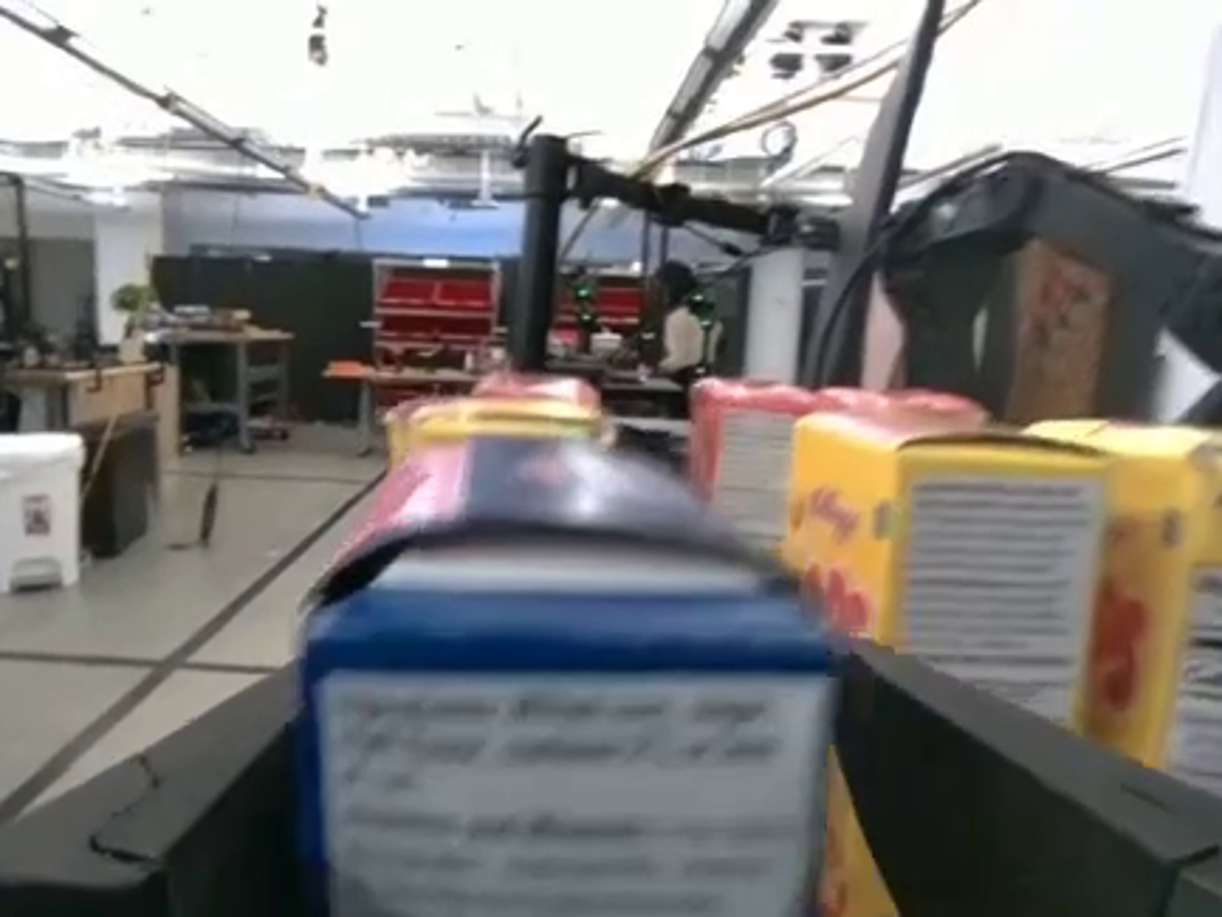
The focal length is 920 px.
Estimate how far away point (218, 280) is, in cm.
559.7
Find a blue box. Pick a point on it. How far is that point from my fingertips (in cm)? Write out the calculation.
Where the fingertips would meet: at (603, 676), depth ~ 11.0 cm
Blue box: at (571, 687), depth ~ 7.6 cm
Forward = object depth - fingertip depth = 7.6 - 11.0 = -3.4 cm
Right of the fingertips ~ -0.6 cm
Down from the fingertips ~ -0.5 cm
Straight-line distance = sqrt(forward**2 + right**2 + down**2) = sqrt((-3.4)**2 + (-0.6)**2 + (-0.5)**2) = 3.5 cm
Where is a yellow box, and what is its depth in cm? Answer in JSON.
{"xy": [946, 520], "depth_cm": 17.7}
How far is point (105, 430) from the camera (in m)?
4.27
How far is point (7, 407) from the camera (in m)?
4.15
